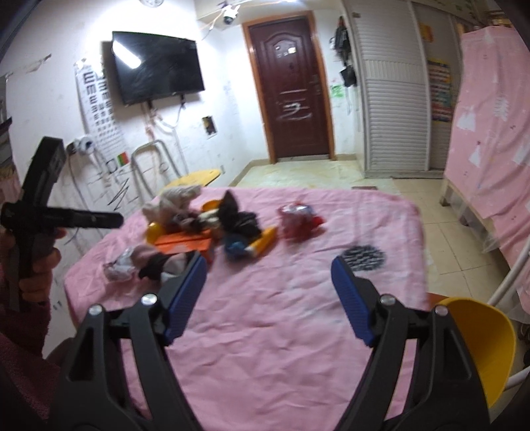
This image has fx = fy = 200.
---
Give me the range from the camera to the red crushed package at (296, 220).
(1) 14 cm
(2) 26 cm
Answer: (2)
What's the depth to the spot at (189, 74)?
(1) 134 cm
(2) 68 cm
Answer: (1)
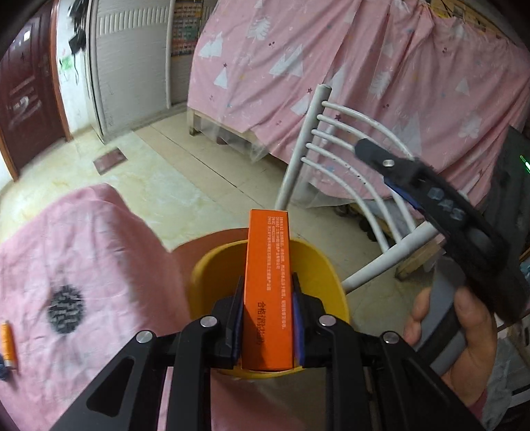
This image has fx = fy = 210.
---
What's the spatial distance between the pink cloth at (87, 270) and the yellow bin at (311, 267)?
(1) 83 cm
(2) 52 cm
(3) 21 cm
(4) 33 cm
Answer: (4)
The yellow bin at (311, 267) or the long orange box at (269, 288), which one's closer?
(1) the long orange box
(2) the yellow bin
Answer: (1)
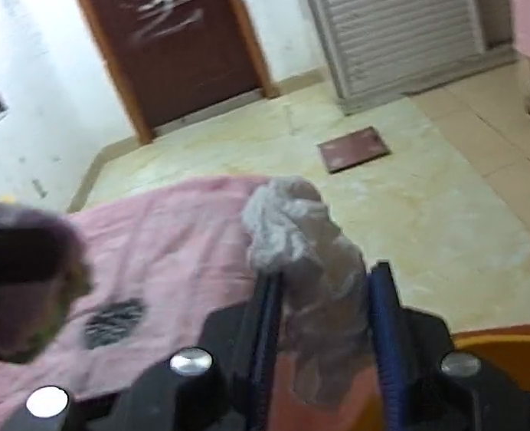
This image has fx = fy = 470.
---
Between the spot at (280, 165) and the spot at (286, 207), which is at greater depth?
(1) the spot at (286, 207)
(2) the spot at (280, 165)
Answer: (2)
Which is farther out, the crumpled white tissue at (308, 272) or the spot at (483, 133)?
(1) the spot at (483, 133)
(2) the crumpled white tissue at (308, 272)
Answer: (1)
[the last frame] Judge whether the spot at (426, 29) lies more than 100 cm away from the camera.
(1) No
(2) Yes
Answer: (2)
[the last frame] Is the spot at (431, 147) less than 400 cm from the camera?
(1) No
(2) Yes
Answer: (2)
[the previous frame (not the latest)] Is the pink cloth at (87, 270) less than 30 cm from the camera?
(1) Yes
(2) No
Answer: (1)
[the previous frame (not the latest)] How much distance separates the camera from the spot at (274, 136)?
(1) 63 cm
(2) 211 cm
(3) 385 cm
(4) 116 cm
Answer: (4)
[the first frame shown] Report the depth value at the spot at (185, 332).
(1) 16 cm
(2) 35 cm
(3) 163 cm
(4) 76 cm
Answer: (1)
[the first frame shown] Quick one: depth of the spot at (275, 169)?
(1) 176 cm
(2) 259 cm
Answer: (2)
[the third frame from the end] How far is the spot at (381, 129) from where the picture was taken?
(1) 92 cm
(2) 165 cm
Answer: (2)
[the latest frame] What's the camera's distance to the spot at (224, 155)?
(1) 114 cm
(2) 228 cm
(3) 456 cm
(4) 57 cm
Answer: (2)
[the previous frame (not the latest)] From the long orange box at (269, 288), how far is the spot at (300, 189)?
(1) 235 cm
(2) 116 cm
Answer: (2)
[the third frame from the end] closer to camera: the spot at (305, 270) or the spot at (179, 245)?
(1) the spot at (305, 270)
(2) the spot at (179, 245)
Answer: (1)
